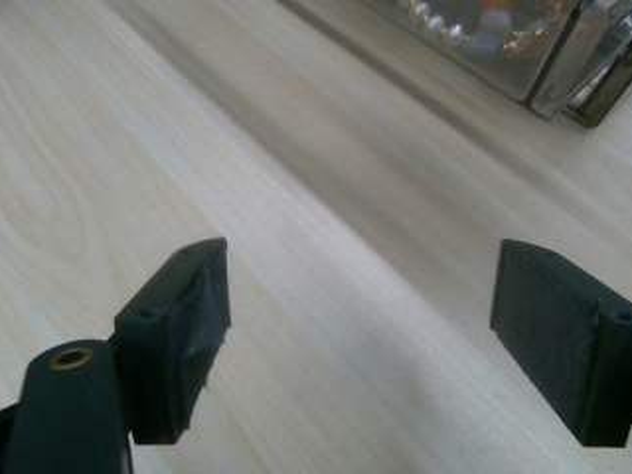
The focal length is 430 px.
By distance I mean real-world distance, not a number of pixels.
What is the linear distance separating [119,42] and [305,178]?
131mm

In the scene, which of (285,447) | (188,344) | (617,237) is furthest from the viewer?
(617,237)

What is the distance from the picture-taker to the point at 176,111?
0.649 ft

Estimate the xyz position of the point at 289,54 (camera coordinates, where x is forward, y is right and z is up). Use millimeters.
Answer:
(214, -13, 91)

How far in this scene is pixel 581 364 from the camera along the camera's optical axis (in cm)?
7.1

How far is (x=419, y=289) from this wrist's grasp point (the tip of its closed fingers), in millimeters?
52

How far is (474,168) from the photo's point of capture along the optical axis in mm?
179

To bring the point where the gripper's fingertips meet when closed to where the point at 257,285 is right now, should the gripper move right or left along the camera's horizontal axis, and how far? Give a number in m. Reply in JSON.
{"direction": "left", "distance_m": 0.031}

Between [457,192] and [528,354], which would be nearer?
[528,354]

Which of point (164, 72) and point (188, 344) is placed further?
point (164, 72)

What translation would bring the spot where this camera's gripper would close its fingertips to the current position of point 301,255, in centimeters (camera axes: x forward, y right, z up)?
(5.0, -1.6, -0.1)

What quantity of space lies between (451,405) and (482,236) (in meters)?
0.065

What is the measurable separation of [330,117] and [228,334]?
0.105m

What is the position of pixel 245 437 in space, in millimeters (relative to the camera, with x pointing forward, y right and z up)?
(134, -22, -62)

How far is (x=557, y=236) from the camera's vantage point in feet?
0.537

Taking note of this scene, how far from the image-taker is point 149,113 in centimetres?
19.8

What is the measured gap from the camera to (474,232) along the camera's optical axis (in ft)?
0.542

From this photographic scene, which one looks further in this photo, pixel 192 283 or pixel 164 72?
pixel 164 72

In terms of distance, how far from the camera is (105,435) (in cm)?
5.1

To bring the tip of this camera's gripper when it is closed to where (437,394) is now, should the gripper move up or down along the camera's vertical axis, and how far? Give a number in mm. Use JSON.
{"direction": "down", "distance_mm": 44}

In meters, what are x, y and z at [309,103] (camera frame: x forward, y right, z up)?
(0.198, -0.003, 0.062)

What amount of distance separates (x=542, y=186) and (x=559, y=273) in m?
0.109

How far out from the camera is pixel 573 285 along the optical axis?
0.076 meters

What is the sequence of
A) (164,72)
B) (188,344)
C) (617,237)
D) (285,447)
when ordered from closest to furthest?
(188,344) → (285,447) → (617,237) → (164,72)

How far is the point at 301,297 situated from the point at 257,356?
0.083ft

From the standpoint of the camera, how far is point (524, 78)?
103 millimetres
